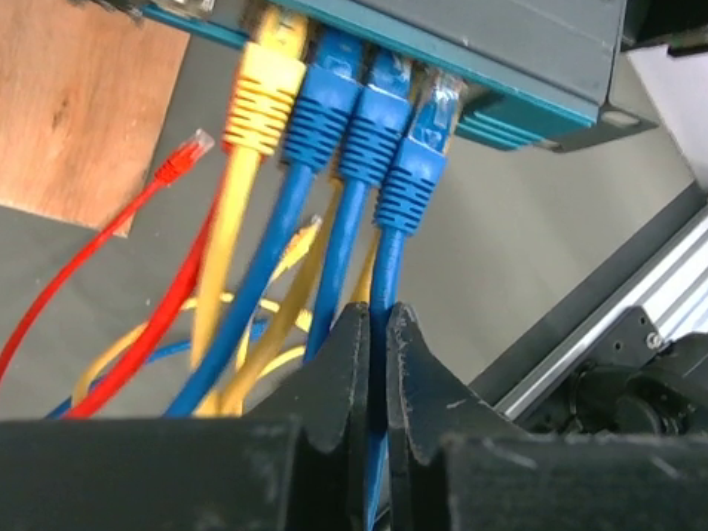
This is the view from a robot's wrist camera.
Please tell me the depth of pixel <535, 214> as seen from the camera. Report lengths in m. The camera is 0.509 meters from pixel <535, 214>.
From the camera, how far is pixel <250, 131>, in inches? The camera is 5.2 inches from pixel <250, 131>.
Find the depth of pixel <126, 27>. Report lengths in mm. It's 387 millimeters away.
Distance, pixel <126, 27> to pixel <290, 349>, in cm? That's roughly 24.6 centimeters.
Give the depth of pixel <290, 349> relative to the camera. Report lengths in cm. Roughly 41.5 centimeters from the viewpoint.
